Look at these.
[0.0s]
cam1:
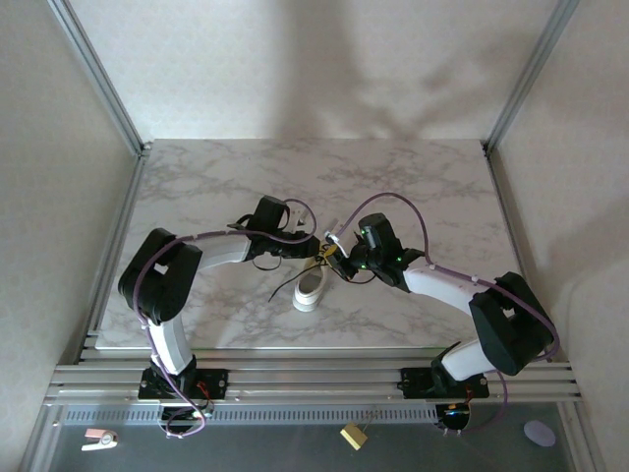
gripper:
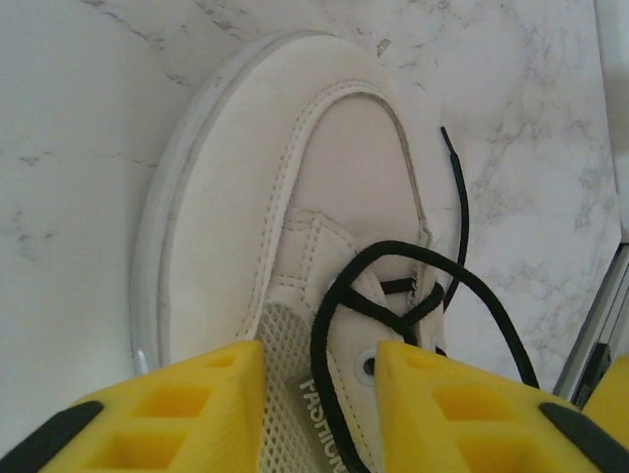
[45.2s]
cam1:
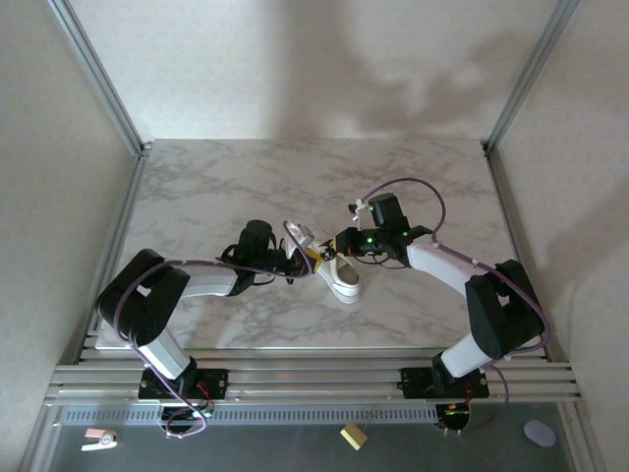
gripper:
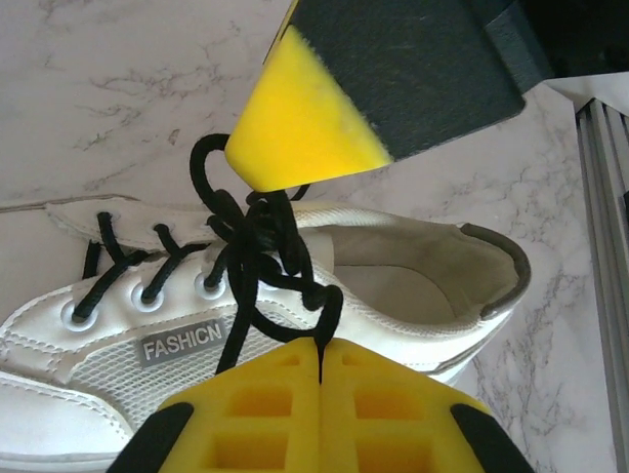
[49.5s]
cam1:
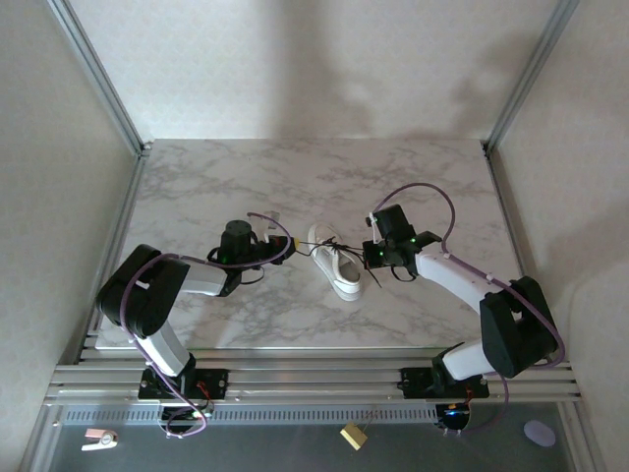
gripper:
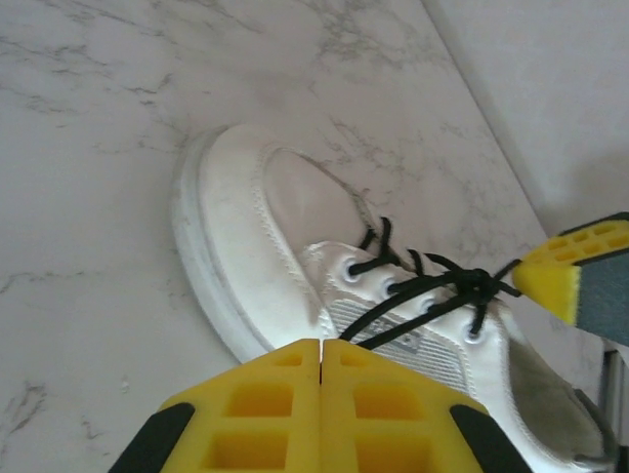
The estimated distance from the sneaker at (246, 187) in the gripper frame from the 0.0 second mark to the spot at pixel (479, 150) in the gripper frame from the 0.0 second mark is 21.5 centimeters.
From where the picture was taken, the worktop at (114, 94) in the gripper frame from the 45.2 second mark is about 24.6 centimeters away.
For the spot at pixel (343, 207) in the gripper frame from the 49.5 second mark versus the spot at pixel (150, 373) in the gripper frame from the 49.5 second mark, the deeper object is the spot at pixel (343, 207) in the gripper frame from the 49.5 second mark.
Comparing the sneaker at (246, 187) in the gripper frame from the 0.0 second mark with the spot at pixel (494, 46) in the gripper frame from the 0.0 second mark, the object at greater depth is the spot at pixel (494, 46) in the gripper frame from the 0.0 second mark.
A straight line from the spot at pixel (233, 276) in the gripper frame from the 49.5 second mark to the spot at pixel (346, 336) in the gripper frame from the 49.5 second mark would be 4.6 centimeters long.
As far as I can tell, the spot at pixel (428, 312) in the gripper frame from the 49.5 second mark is 15.7 centimeters from the camera.
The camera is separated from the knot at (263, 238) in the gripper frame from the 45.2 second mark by 11.1 centimeters.
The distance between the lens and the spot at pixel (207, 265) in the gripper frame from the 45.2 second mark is 12.7 centimeters.
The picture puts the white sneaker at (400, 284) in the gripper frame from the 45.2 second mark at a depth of 19.4 centimeters.
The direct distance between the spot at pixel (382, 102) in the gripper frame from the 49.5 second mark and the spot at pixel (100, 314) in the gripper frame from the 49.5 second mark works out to 31.2 centimeters.
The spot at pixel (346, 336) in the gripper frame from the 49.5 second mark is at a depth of 14.4 centimeters.
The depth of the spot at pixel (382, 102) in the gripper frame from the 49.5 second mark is 37.4 centimeters.
